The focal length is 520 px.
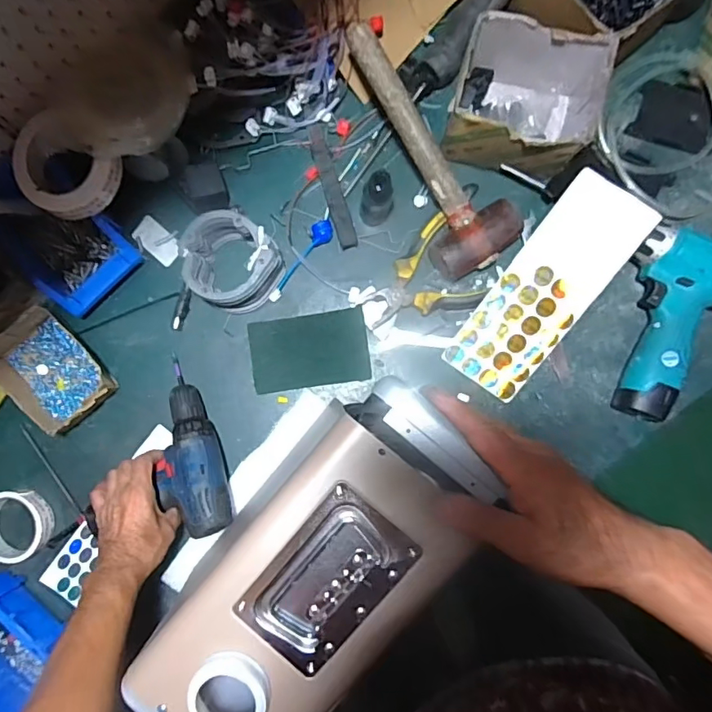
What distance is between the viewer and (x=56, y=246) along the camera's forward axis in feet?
2.108

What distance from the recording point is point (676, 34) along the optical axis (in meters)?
0.687

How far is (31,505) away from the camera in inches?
24.09

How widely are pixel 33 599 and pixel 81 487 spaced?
0.160 meters

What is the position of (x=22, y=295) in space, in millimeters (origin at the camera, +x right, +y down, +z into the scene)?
(-411, -72, 602)

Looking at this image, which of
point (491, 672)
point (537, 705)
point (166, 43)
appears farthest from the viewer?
point (166, 43)

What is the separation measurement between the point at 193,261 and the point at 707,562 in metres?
0.534

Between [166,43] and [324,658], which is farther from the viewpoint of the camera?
[166,43]

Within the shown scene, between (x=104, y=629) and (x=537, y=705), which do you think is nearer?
(x=537, y=705)

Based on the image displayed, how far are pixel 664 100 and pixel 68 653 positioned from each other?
0.843 m

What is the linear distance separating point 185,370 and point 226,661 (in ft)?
1.269

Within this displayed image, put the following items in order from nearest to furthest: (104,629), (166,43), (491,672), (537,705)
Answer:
(537,705)
(104,629)
(491,672)
(166,43)

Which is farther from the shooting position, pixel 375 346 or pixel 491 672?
pixel 375 346

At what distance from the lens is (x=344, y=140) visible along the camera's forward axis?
0.671 metres

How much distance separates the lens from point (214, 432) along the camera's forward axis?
2.028 ft

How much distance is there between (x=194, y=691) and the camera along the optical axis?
34.9 centimetres

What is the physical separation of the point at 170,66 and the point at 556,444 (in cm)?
61.1

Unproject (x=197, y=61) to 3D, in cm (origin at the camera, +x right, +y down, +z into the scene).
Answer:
(-18.4, -32.3, 60.7)

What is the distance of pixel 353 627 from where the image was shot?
373 millimetres

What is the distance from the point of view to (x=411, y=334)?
2.169 ft

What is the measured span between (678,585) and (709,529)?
4.273ft

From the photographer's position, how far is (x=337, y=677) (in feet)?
1.226

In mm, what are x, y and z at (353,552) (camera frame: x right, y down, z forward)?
(-5, 154, 390)
